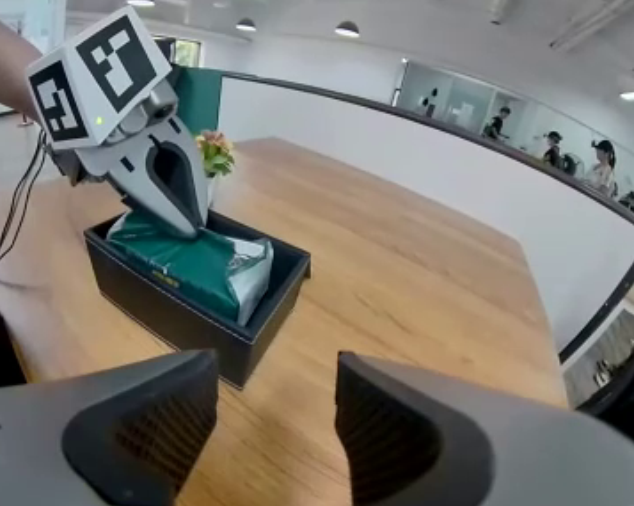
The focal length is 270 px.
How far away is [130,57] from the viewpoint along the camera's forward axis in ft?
0.42

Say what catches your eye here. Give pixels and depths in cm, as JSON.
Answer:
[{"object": "box", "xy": [182, 316], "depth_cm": 21.4}]

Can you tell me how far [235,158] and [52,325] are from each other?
0.66 meters

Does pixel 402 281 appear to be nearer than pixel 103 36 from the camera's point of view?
No

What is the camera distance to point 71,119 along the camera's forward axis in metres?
0.12

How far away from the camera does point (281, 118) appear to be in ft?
3.45

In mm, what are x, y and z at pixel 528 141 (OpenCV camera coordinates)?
(4450, -2170, 4581)

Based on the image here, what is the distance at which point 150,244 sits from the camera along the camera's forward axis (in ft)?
0.74

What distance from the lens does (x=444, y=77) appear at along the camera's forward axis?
15.766 feet

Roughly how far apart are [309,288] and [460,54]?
247.14 inches

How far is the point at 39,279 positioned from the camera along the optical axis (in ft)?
0.80

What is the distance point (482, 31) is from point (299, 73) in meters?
4.10

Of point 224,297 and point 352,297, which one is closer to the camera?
point 224,297

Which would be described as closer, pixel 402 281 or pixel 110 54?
pixel 110 54

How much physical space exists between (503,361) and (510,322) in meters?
0.12

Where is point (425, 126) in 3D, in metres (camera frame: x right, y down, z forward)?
(0.373, -0.414, 0.820)

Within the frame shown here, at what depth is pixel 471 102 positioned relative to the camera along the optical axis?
15.823ft

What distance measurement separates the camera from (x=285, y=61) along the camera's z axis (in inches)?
214.31
